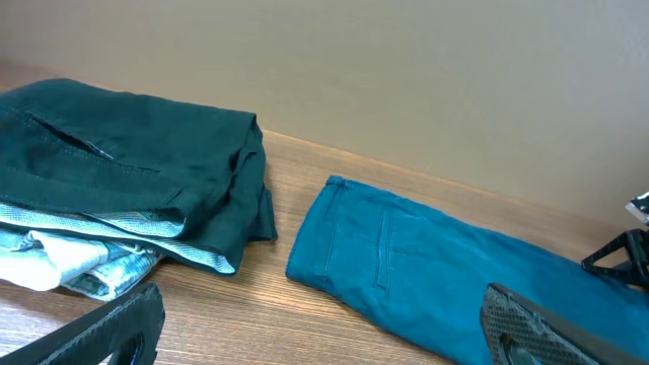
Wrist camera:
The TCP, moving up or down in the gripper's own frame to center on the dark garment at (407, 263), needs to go 18 centimetres down.
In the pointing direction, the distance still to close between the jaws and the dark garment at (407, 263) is 23 centimetres.
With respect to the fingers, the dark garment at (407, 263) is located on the right.
